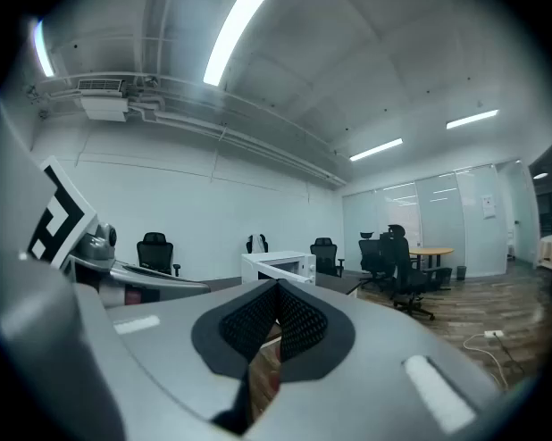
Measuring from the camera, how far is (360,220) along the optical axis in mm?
3548

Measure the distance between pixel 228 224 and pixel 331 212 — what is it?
10.359 feet

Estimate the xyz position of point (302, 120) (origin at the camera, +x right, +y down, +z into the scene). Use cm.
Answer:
(61.2, -237.1, 269.6)

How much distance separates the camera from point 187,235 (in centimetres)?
193.1

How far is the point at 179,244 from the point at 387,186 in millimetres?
4778

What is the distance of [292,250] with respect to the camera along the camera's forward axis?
120.69 inches

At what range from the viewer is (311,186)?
3709mm

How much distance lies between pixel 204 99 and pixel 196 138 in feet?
2.44

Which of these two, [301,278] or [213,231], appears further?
[213,231]

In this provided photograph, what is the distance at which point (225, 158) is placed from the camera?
238.5 centimetres

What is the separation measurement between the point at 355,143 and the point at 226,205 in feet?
11.79

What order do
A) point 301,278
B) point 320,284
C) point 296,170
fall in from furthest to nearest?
point 296,170 → point 320,284 → point 301,278

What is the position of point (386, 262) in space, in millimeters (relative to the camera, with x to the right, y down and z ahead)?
(2022, 799, 2011)

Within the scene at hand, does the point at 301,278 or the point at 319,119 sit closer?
the point at 301,278

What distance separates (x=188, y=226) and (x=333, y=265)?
8.495 feet

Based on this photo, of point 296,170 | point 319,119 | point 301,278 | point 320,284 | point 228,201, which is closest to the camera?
point 301,278

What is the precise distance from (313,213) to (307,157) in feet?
5.13

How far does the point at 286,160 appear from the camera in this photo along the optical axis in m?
2.68

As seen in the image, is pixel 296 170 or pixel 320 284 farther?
pixel 296 170

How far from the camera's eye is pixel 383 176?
3002mm

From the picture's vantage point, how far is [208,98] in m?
1.74

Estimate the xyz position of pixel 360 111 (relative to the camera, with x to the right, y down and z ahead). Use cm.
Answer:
(184.4, -239.8, 214.5)

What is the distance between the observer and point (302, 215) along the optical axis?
3355mm
